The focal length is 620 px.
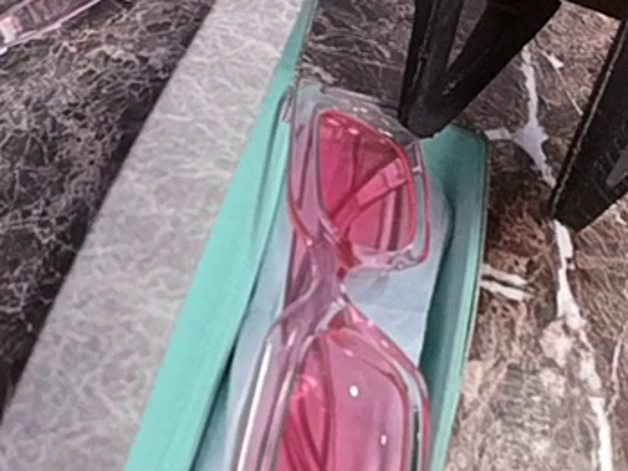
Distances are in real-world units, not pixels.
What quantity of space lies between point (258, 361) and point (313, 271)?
0.026 meters

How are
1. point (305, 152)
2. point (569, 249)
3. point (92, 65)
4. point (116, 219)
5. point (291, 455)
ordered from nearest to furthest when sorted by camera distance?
point (116, 219), point (291, 455), point (305, 152), point (569, 249), point (92, 65)

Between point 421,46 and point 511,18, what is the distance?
4.5 cm

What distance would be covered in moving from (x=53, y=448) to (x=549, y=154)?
20.5cm

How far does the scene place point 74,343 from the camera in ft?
0.239

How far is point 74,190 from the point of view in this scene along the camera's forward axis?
0.623 feet

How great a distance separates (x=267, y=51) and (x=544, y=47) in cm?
19.7

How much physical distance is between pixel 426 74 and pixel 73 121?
0.400ft

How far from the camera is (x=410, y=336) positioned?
0.166m

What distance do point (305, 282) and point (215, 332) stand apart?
27 mm

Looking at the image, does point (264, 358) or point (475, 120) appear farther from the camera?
point (475, 120)

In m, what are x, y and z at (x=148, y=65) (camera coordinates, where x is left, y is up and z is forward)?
(0.062, 0.066, 0.227)

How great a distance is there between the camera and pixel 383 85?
0.761 ft

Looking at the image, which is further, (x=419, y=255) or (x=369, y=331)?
(x=419, y=255)

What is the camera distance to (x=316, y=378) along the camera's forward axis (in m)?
0.136

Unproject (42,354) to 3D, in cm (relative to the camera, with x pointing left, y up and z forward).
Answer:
(3.4, -1.5, 7.1)

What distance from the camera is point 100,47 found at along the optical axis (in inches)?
9.11

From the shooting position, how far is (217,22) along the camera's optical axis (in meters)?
0.112

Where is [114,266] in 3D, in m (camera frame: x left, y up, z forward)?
(0.027, -0.004, 0.080)

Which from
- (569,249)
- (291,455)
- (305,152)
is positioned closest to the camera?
(291,455)

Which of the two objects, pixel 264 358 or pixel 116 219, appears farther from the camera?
pixel 264 358

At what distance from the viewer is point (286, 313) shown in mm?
146

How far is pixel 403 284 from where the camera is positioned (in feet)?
0.582
